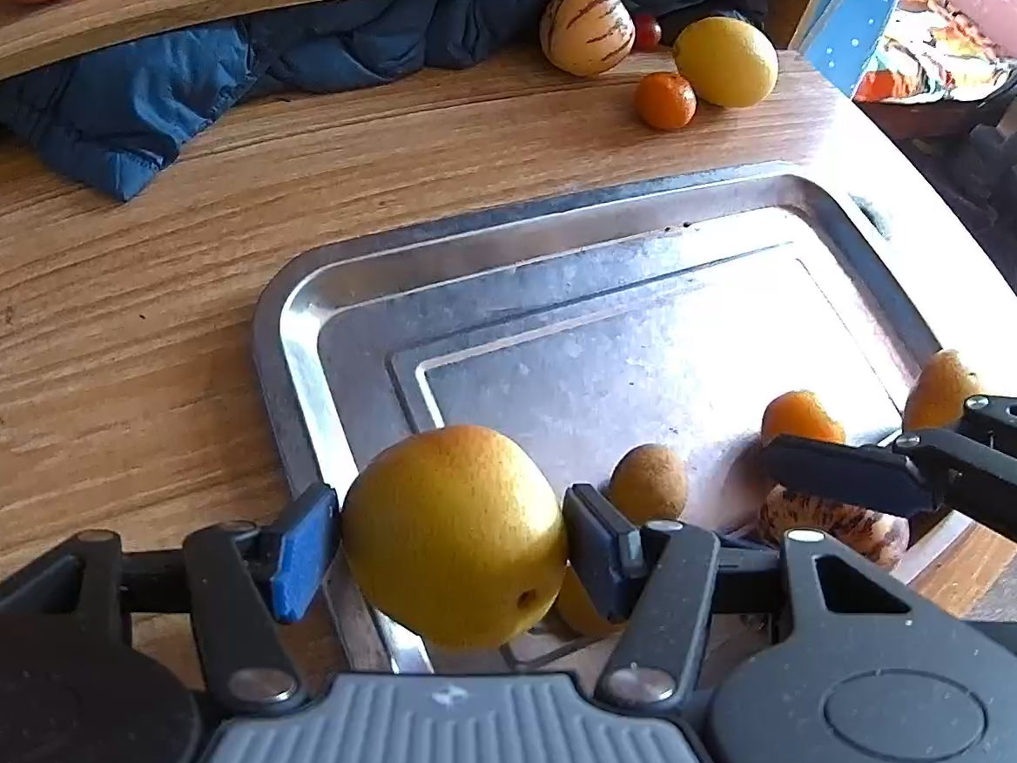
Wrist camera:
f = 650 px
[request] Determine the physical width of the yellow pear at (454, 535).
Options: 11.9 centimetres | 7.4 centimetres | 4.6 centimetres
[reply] 4.6 centimetres
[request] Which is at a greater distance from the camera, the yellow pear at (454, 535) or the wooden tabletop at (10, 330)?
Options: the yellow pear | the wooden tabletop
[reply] the wooden tabletop
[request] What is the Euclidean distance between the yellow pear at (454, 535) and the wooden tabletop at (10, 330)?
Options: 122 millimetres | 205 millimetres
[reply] 205 millimetres
